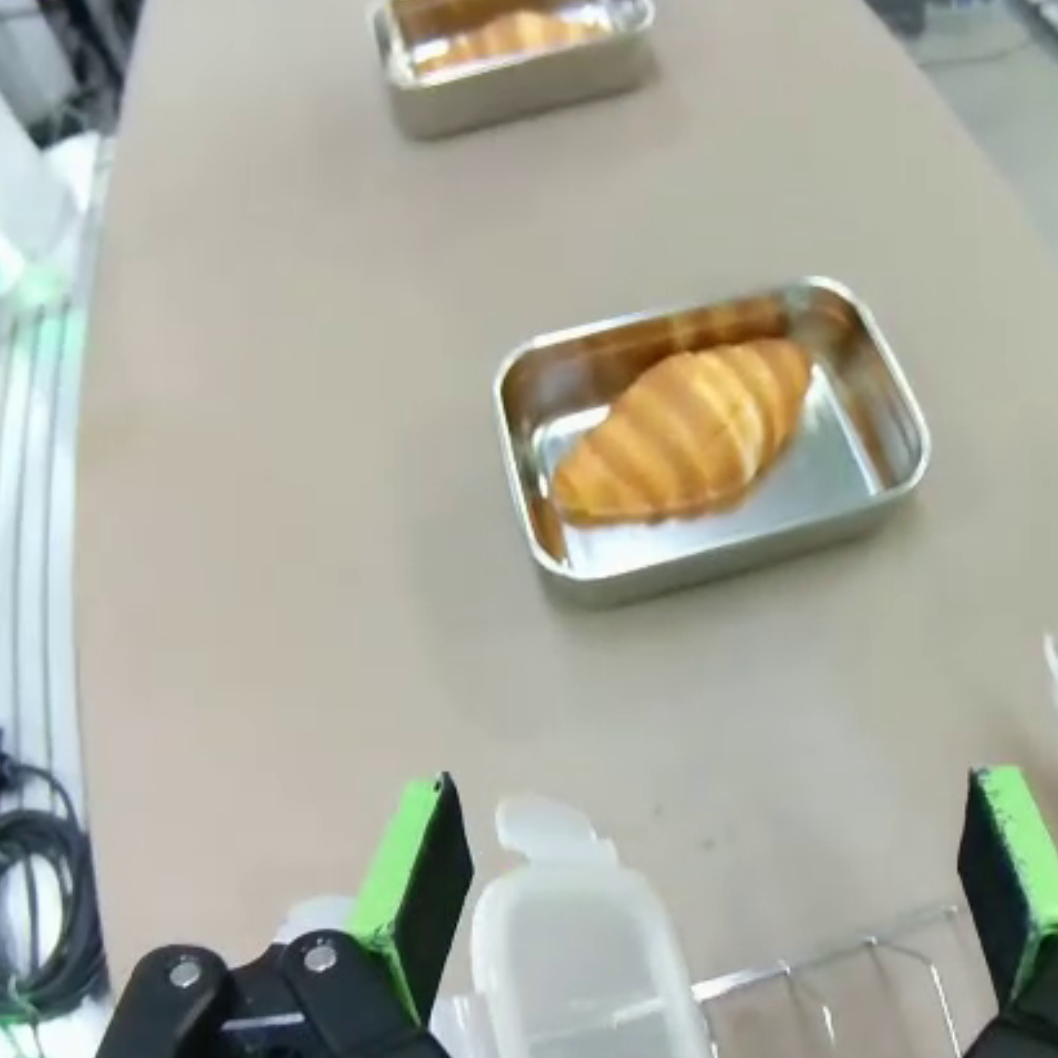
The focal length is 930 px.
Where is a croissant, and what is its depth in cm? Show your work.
Location: (708, 416)
Edges: (569, 452), (798, 416)
Size in the image = sqrt((798 - 569)**2 + (452 - 416)**2) = 232 px
Physical size ~ 11.4 cm
Distance from the camera = focal length * physical size / size in the image = 930 * 11.4 / 232 = 45.7 cm
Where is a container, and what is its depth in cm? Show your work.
Location: (858, 458)
Edges: (678, 310), (747, 567)
Size in the image = sqrt((747 - 678)**2 + (567 - 310)**2) = 266 px
Physical size ~ 12.8 cm
Distance from the camera = focal length * physical size / size in the image = 930 * 12.8 / 266 = 44.8 cm
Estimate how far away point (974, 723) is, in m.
0.400
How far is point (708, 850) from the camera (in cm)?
38.1
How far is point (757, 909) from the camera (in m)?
0.368
